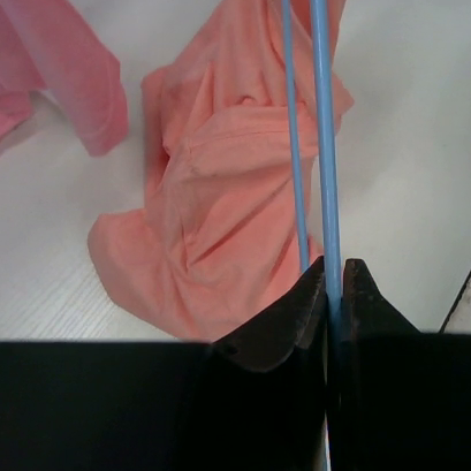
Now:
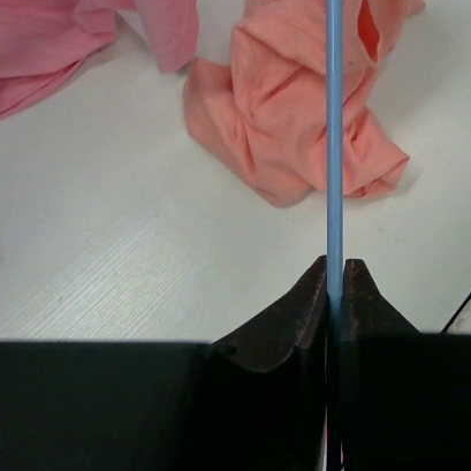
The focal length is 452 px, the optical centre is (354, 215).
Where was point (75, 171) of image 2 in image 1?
[7, 267]
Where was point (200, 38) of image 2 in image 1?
[128, 100]
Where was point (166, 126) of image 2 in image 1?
[103, 202]
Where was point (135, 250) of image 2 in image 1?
hidden
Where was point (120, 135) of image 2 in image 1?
[53, 219]
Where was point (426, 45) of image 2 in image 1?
[365, 78]
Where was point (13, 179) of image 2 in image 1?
out of view
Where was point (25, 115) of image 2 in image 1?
out of view
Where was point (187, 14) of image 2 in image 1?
[111, 94]
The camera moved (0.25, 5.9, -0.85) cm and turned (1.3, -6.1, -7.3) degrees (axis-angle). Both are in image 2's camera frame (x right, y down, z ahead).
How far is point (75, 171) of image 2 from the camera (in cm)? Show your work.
Match in image 1: (7, 267)
Lens distortion: too large to triangulate
Estimated depth ≈ 41.2 cm
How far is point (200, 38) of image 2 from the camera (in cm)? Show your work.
Match in image 1: (128, 100)
Lens distortion: small
Without the rotation = (128, 100) rotated by (-1.3, 6.1, 7.3) degrees = (201, 92)
Parallax in y = 92 − 38 = 54 px
Pixels from centre = 92 − 215 = -123 px
Depth = (focal length × move down − pixels from centre × move ahead) / parallax = (452 × 5.9 − (-123) × (-0.85)) / 54 = (2666.8 − 104.55) / 54 = 2562.25 / 54 = 47.4 cm
